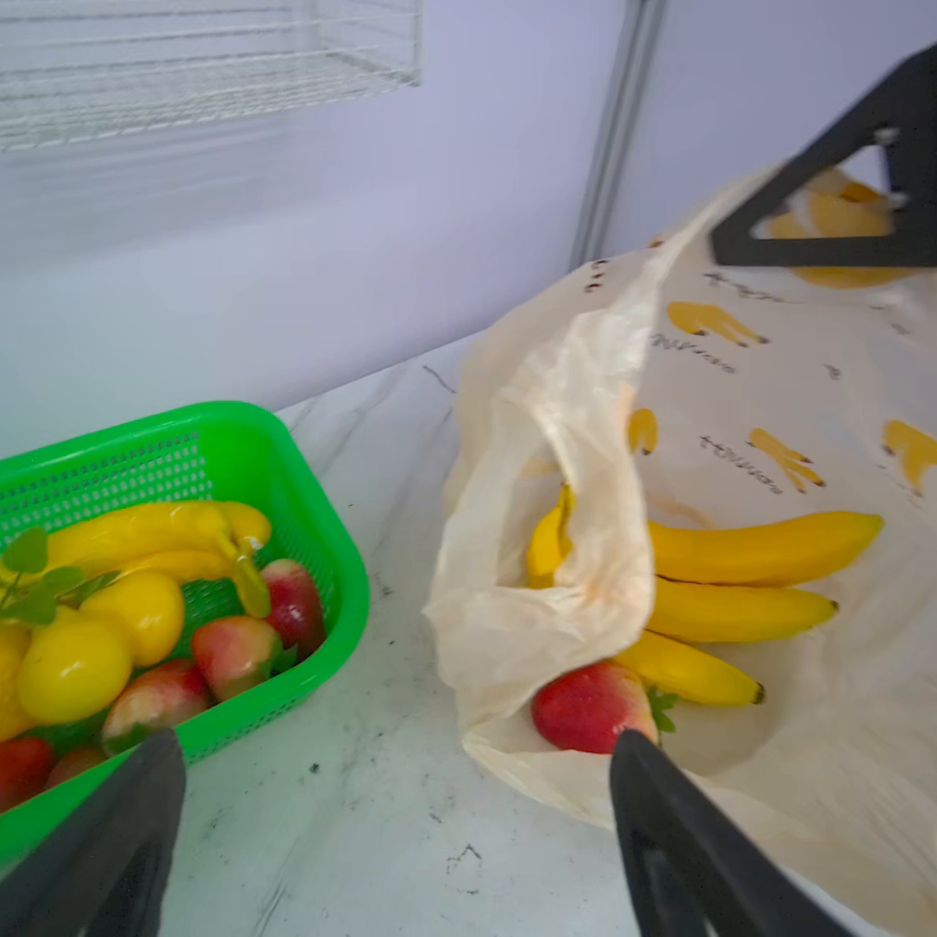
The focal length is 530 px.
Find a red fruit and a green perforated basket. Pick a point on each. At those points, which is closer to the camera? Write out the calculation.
Red fruit: pixel (586, 704), depth ~ 33.7 cm
Green perforated basket: pixel (152, 431), depth ~ 43.5 cm
Comparison: 33.7 < 43.5
Closer: red fruit
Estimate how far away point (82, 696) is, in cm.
31.1
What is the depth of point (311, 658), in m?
0.305
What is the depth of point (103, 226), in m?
0.436
